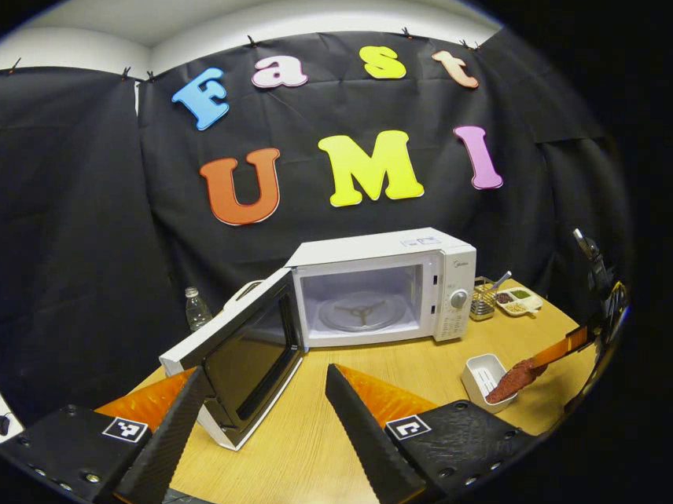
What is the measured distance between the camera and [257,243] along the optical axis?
852mm

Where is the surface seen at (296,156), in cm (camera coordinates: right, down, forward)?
(-12.7, -38.6, 82.8)

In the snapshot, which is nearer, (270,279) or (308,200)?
(270,279)

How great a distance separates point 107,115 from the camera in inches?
19.95

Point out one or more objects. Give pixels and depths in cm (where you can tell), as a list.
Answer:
- glass turntable (361, 311)
- wooden table (288, 460)
- white microwave (383, 283): 72.9 cm
- tray (481, 374)
- clear bottle (196, 309)

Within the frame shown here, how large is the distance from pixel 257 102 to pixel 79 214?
79.7 centimetres

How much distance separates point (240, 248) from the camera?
0.846 meters

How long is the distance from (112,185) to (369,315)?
3.134 feet

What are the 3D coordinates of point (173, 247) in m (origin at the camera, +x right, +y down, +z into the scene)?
(-0.614, -0.024, 0.809)

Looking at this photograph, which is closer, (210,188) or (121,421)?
(121,421)

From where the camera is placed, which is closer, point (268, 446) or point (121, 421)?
point (121, 421)

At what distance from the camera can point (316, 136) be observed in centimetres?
82.4

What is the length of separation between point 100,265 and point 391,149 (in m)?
1.116

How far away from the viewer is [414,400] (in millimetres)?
97

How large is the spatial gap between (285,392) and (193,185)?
818mm

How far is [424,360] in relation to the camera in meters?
0.470

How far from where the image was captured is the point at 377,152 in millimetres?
845

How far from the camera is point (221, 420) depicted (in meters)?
0.221
